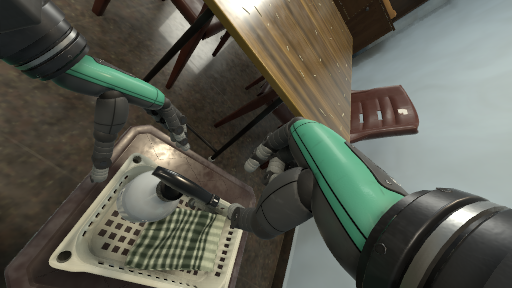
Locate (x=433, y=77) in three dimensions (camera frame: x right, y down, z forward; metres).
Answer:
(1.366, -0.512, 1.416)

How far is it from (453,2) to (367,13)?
881 millimetres

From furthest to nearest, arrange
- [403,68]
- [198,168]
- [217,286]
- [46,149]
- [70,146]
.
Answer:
[403,68] > [70,146] > [46,149] > [198,168] > [217,286]

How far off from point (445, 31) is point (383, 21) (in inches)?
22.71

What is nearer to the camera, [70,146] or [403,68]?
[70,146]

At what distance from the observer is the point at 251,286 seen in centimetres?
101.7

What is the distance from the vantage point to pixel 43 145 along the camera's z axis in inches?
25.51

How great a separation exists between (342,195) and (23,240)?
3.040 feet

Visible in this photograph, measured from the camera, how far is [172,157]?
44.2cm

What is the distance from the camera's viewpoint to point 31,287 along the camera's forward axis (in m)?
0.254

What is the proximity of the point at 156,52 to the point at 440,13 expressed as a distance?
9.466 feet

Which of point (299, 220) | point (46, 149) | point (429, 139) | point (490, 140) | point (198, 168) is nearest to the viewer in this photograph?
point (299, 220)

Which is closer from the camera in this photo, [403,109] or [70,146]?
[70,146]

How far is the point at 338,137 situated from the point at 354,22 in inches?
107.04

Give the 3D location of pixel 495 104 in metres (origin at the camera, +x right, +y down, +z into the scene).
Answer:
(1.280, -0.211, 0.983)

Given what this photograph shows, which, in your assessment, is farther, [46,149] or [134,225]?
[46,149]

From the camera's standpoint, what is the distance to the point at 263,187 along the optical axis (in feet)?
4.306

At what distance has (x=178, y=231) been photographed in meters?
0.394

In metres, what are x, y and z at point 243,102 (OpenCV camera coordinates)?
(-0.099, -0.327, 1.450)

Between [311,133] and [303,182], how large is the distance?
1.33 inches

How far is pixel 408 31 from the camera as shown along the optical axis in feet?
7.215

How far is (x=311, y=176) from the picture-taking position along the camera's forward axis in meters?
0.095

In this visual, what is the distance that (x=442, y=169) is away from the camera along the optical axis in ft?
3.071
